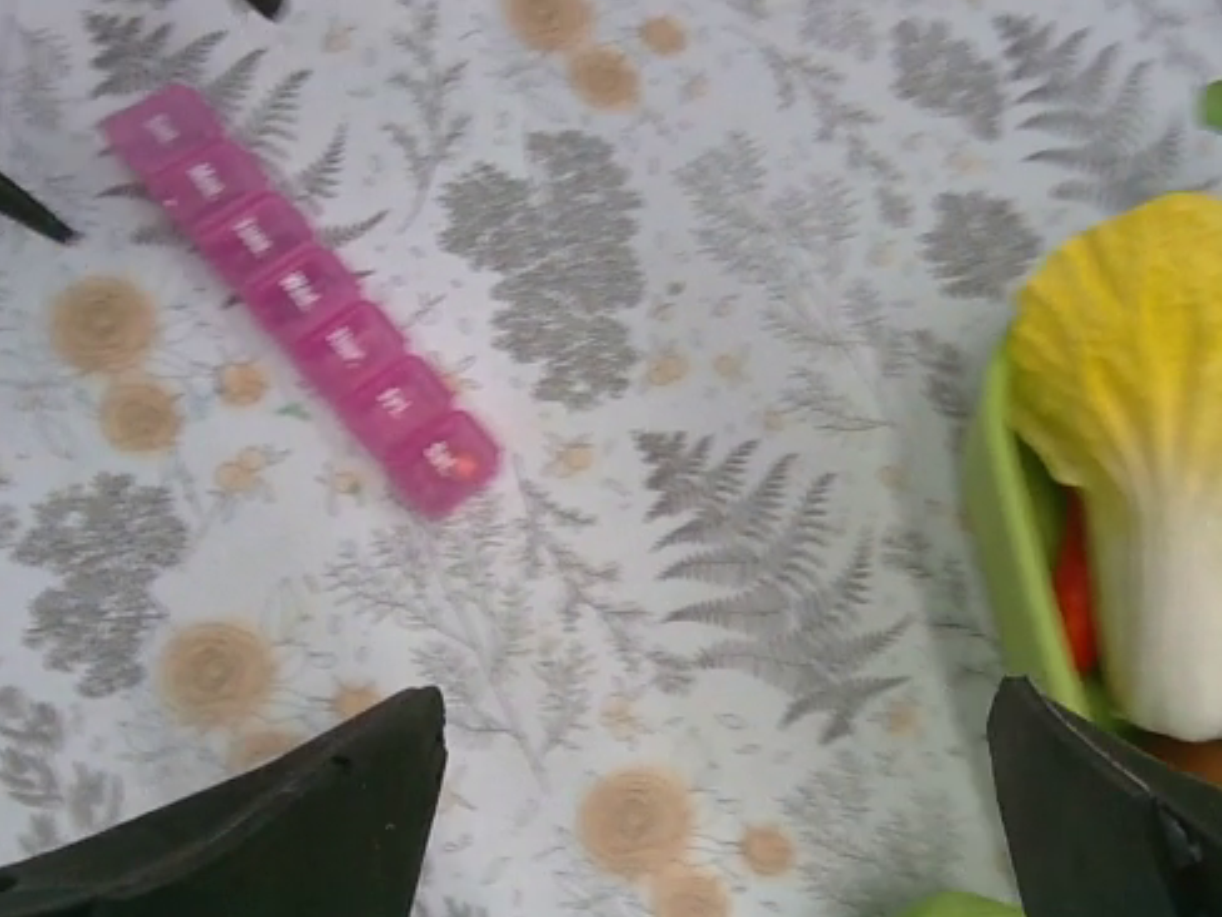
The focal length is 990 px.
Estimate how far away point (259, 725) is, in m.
0.37
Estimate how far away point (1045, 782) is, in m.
0.12
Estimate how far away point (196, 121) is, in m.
0.38
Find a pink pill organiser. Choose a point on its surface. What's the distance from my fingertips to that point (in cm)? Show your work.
Where the fingertips would meet: pixel (718, 709), depth ≈ 14.9 cm
Pink pill organiser: pixel (206, 181), depth ≈ 38.2 cm
Ahead = object depth − fingertip depth = 38.2 − 14.9 = 23.3 cm
Right of the fingertips ≈ -20.3 cm
Down from the fingertips ≈ -17.6 cm
Straight-line distance = √(ahead² + right² + down²) = √(23.3² + (-20.3)² + (-17.6)²) = 35.6 cm
